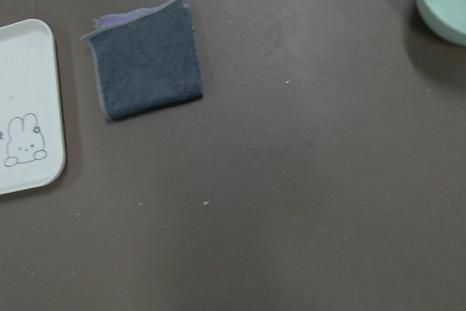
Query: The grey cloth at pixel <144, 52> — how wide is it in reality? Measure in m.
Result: 0.126
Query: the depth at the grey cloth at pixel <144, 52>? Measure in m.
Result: 0.446
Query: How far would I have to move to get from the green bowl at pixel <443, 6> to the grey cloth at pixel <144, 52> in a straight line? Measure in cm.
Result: 32.8
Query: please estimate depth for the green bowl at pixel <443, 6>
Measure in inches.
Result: 15.0
